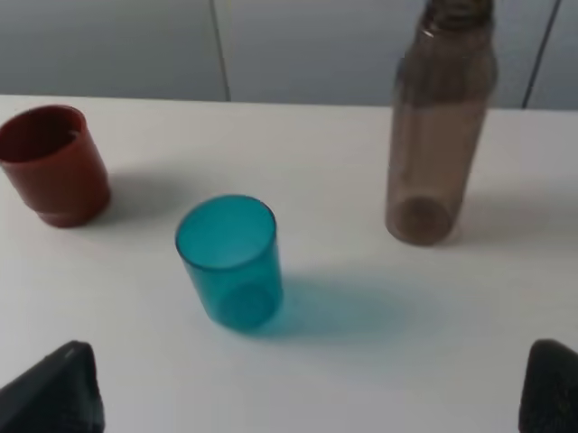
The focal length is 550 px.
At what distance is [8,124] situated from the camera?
47.3cm

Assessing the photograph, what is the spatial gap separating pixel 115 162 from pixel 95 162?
0.08 meters

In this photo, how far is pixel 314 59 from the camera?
682 millimetres

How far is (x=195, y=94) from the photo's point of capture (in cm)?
76.2

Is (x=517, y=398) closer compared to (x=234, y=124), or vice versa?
(x=517, y=398)

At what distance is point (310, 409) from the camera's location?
382 millimetres

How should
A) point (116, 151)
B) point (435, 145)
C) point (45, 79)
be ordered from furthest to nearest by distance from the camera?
1. point (45, 79)
2. point (116, 151)
3. point (435, 145)

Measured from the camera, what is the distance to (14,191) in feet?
1.82

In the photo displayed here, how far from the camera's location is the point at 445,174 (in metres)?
0.39

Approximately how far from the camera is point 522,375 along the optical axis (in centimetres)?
38.7

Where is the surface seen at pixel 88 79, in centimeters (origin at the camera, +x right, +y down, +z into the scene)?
(-28.7, -19.6, 78.4)

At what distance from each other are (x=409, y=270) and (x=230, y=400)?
175 mm

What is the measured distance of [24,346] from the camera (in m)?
0.44

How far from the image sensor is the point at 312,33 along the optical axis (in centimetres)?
65.8

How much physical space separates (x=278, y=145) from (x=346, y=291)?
0.19 m

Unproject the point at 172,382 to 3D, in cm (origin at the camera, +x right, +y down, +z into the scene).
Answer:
(-8.7, 12.0, 40.5)

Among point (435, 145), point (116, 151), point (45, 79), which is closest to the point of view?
point (435, 145)

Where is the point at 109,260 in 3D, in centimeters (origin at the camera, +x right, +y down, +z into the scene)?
(-15.9, 3.7, 48.4)

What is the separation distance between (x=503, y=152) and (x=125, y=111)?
0.40 m

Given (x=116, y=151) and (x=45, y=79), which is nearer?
(x=116, y=151)

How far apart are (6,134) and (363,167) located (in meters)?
0.32

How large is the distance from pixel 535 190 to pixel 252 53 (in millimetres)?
379

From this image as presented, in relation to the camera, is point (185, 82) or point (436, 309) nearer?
point (436, 309)
